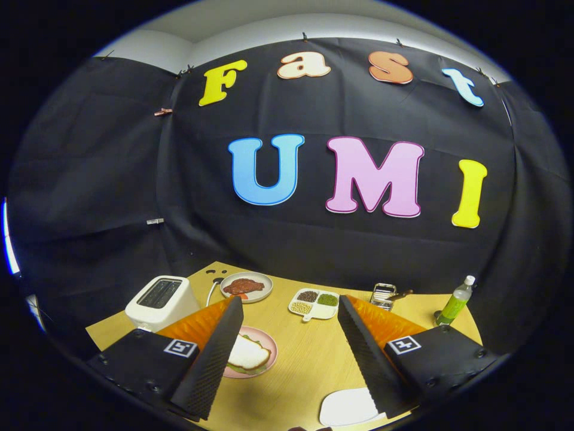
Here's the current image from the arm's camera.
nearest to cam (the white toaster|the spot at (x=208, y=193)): The white toaster.
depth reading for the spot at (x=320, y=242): 71.6 centimetres.
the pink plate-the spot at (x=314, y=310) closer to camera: The pink plate.
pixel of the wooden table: (x=311, y=365)
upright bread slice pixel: Not in the image.
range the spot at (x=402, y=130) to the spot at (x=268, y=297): 82.4 centimetres.
